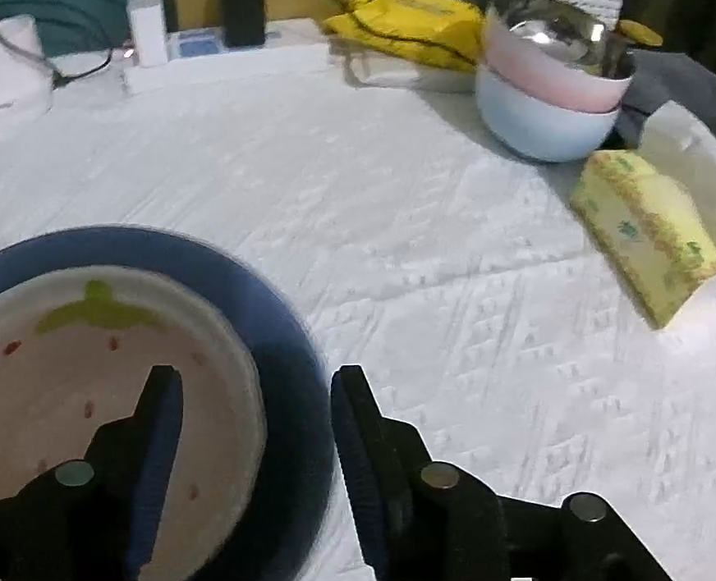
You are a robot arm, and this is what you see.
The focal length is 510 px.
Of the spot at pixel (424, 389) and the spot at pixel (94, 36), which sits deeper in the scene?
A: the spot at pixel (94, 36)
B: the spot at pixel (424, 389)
A: the spot at pixel (94, 36)
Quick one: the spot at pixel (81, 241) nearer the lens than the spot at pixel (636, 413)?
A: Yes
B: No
A: Yes
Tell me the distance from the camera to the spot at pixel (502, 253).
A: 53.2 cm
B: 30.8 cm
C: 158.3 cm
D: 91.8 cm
B: 30.8 cm
